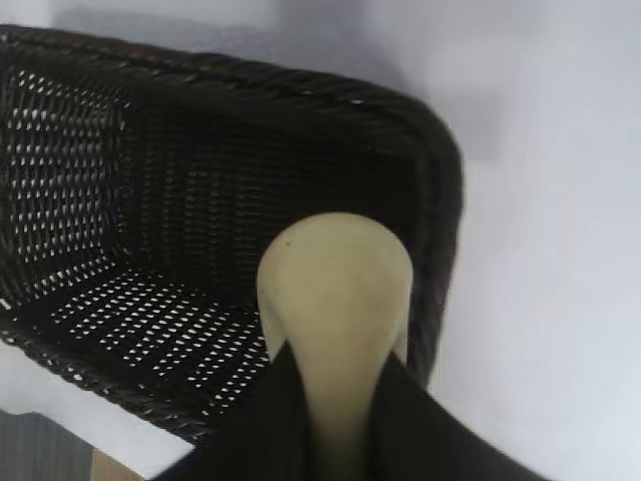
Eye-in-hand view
**Question:** Let me check the distance from point (150, 49) to the basket @ (201, 221).
**Answer:** 0.134 m

**Question:** Would you say point (246, 81) or the basket @ (201, 221) is farther from the camera?
**Answer:** the basket @ (201, 221)

**Question:** Please report the distance between the lens and point (262, 361).
**Answer:** 0.298 m

**Question:** By how much does the camera's distance to point (150, 49) exceed its distance to point (416, 170)?
**Answer:** 0.042 m

**Question:** Estimate depth: point (45, 120).
**Answer:** 0.317 m

**Question:** So how far away from us is point (264, 31) in this picture?
**Answer:** 0.313 m

**Question:** Checking: how far is point (339, 53) from point (246, 81)?
**Answer:** 0.109 m

**Question:** Estimate depth: point (339, 53).
**Answer:** 0.296 m

